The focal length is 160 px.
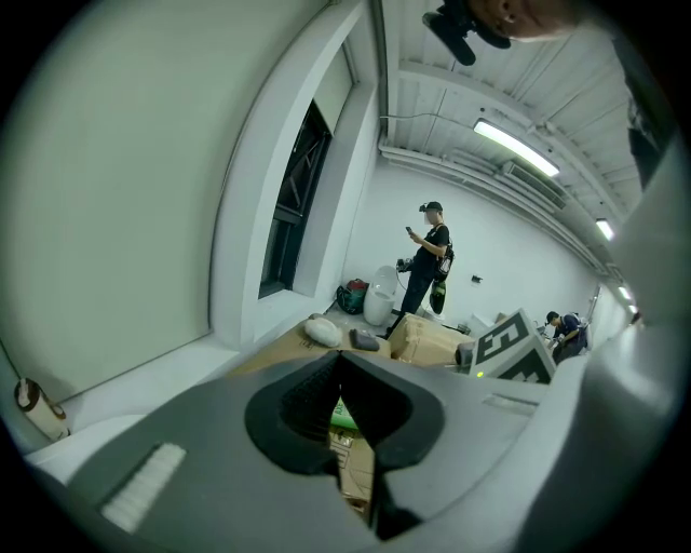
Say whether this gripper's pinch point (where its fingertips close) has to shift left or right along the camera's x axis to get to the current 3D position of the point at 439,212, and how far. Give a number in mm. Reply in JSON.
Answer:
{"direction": "right", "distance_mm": 1141}

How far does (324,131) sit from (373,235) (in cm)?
179.8

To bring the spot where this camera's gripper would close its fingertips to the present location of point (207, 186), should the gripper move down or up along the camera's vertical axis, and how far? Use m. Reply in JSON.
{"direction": "up", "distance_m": 0.367}

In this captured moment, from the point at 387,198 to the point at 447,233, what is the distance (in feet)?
4.450

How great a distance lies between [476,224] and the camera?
89.99 inches

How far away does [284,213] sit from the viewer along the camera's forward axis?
3.618ft

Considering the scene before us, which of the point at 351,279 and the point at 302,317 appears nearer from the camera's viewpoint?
the point at 302,317

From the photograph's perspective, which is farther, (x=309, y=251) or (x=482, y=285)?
(x=482, y=285)

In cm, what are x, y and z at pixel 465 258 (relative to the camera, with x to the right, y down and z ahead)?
(214.1, -28.6, 242.0)

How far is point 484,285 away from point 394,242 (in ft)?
6.114

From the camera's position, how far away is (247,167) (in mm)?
477

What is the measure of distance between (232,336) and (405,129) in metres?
3.095

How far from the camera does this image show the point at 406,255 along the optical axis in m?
2.617

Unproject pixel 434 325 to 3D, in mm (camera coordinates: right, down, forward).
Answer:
(572, 313, 907)

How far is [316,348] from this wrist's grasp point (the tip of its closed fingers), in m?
0.621

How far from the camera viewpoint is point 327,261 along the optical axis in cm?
149.7

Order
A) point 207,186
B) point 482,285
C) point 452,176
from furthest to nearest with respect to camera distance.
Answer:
point 482,285, point 452,176, point 207,186

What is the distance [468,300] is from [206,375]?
3.456m

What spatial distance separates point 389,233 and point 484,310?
232.2 centimetres

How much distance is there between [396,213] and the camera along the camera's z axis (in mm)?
2536

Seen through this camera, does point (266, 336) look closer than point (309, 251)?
Yes

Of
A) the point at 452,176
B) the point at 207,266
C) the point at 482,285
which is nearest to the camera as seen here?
the point at 207,266

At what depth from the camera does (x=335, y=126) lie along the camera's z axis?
1.133 m

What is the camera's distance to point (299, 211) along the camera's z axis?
1286 mm

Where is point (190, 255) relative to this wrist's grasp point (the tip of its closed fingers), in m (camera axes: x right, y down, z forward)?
(-0.553, -0.125, 0.350)

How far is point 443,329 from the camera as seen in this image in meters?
0.874

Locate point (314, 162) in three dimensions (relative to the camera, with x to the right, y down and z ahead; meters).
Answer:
(-0.229, -0.945, 1.197)
